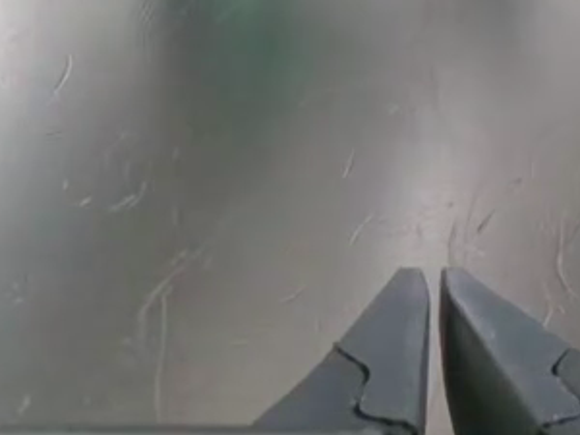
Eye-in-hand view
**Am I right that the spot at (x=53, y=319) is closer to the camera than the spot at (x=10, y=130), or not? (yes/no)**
yes

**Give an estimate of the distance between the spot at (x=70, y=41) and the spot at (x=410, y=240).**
7.7 in

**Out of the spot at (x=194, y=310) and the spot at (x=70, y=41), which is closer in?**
the spot at (x=194, y=310)

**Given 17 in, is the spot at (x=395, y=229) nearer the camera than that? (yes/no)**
yes

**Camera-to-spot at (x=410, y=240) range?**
8.3 in

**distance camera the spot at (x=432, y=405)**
7.0 in

